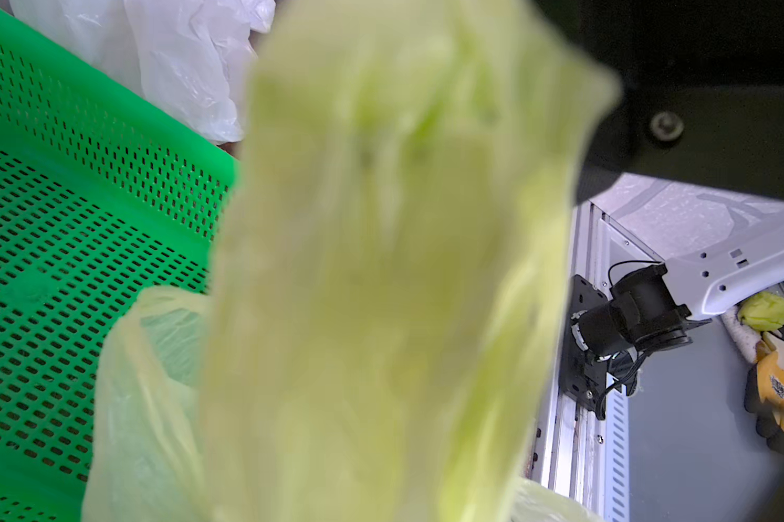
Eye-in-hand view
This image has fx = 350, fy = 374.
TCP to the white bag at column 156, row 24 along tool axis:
0.250 meters
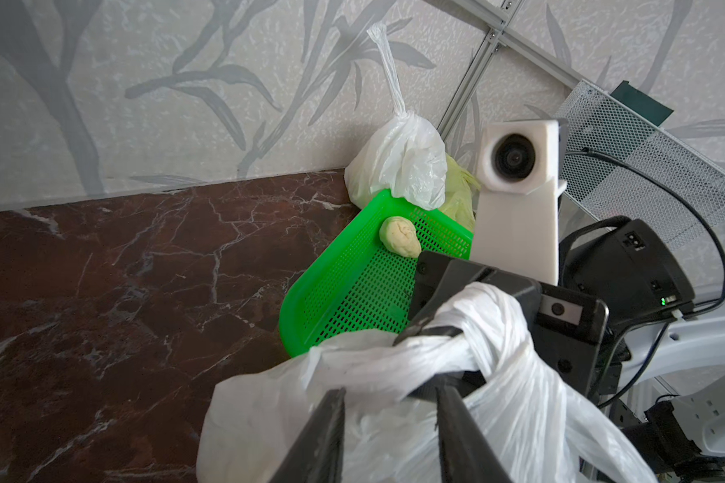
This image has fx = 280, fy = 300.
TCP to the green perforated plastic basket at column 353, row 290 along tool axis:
0.318 meters
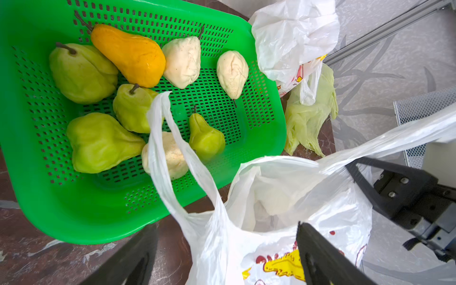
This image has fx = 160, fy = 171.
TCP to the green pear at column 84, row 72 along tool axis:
0.134 meters
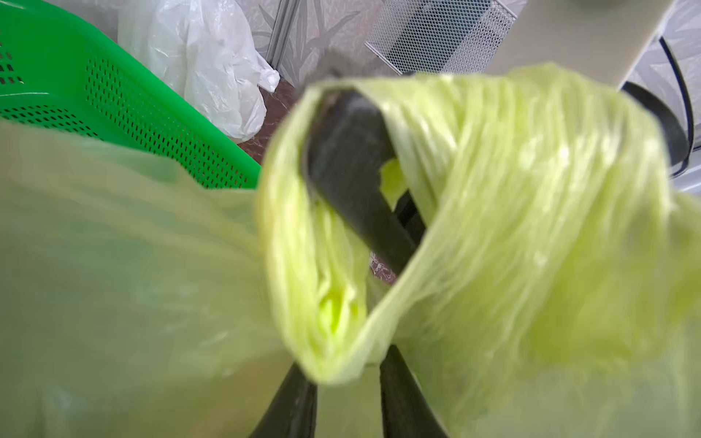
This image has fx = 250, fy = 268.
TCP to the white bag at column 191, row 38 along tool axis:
0.307 meters
